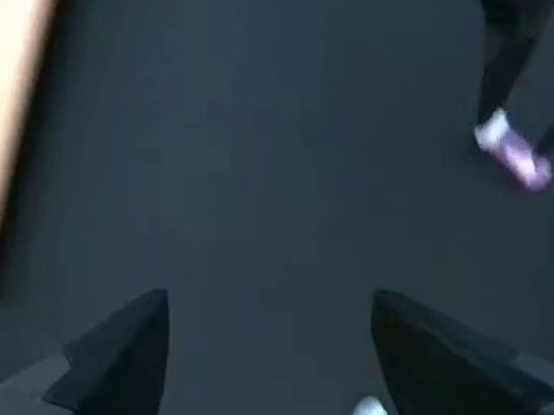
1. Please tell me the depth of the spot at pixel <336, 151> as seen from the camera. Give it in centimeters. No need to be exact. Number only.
42
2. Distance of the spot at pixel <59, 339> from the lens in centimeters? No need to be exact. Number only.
37
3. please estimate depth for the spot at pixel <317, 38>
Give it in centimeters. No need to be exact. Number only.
43
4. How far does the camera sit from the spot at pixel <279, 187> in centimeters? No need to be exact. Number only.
41
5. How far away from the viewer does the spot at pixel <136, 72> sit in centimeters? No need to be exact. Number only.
40
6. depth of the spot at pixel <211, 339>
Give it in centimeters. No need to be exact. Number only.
38
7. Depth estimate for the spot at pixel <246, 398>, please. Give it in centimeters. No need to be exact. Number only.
38
